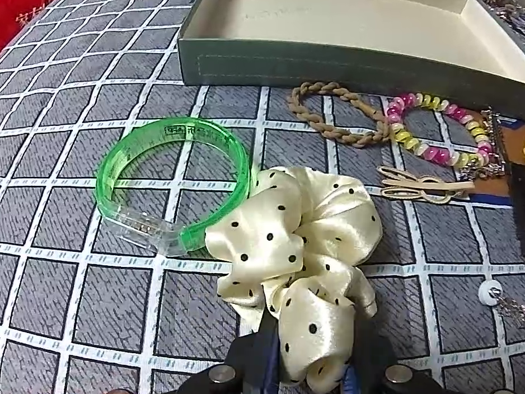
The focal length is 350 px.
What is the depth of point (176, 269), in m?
0.138
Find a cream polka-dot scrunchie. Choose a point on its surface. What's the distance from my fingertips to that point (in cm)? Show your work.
Where the fingertips would meet: pixel (311, 309), depth ≈ 13.1 cm
Cream polka-dot scrunchie: pixel (294, 244), depth ≈ 11.6 cm
Forward = object depth - fingertip depth = 11.6 - 13.1 = -1.5 cm
Right of the fingertips ≈ -0.6 cm
Down from the fingertips ≈ -2.6 cm
Straight-line distance = sqrt(forward^2 + right^2 + down^2) = sqrt((-1.5)^2 + (-0.6)^2 + (-2.6)^2) = 3.1 cm
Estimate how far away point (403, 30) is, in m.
0.278
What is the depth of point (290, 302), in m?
0.104
